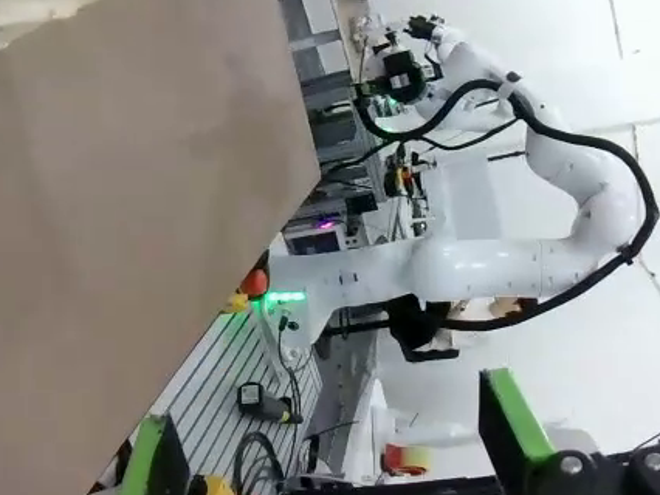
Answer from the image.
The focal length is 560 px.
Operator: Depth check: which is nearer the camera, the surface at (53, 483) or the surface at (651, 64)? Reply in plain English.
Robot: It's the surface at (53, 483).
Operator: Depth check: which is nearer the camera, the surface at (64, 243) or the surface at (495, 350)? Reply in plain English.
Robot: It's the surface at (64, 243).
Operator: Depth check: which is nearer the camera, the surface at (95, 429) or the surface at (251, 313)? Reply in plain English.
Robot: It's the surface at (95, 429).
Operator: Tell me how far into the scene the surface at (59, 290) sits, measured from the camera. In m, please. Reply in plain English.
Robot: 0.426m from the camera.
